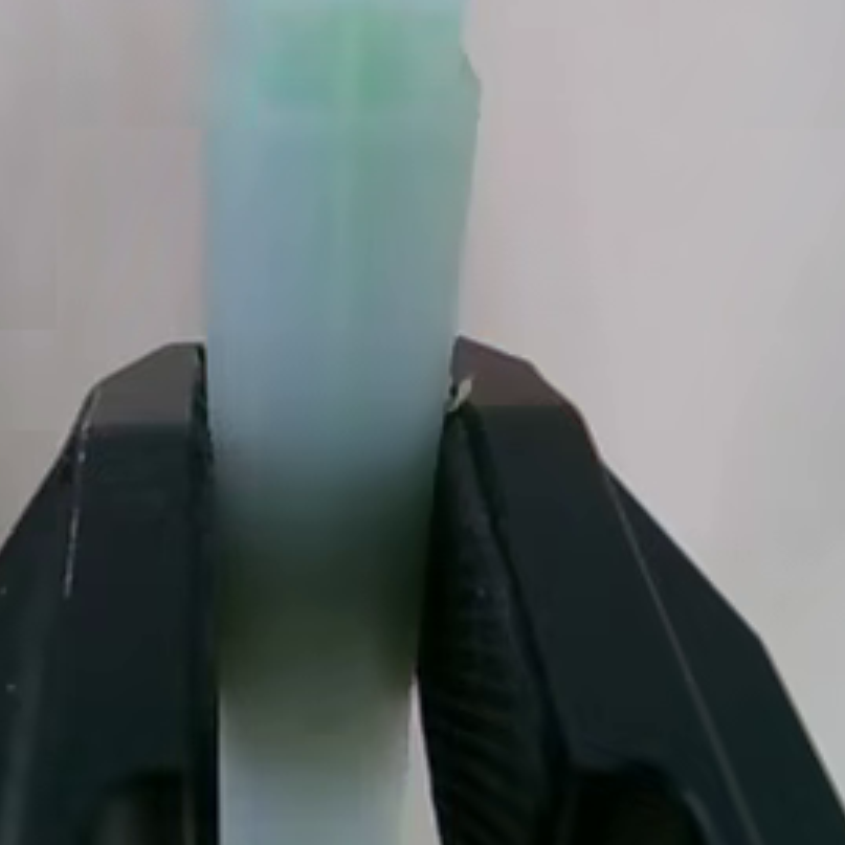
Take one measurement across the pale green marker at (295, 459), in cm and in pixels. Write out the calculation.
Real size ≈ 1.4 cm
Endpoints: (215, 458), (432, 463)
Size in pixels = √((432 − 215)² + (463 − 458)²) = 217 px
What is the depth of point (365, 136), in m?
0.070
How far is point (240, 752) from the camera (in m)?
0.087
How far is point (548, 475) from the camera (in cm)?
7.2
